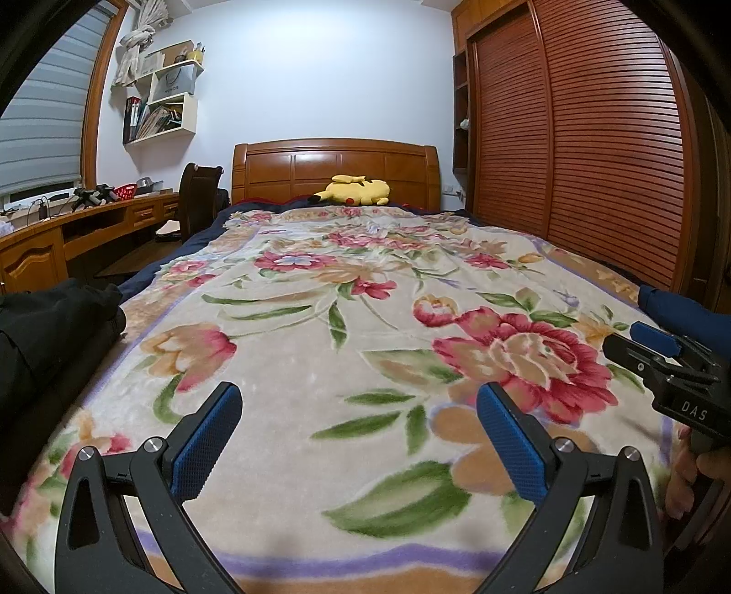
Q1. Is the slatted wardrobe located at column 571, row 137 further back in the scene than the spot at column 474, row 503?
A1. yes

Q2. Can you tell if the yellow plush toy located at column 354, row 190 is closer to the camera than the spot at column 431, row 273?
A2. no

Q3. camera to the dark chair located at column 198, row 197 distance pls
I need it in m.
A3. It's about 1.127 m away.

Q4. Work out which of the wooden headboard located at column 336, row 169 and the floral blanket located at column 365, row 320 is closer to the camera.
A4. The nearer one is the floral blanket.

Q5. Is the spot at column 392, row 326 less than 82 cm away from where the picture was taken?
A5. yes

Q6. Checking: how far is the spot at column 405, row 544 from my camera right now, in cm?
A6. I'd say 12.3 cm.

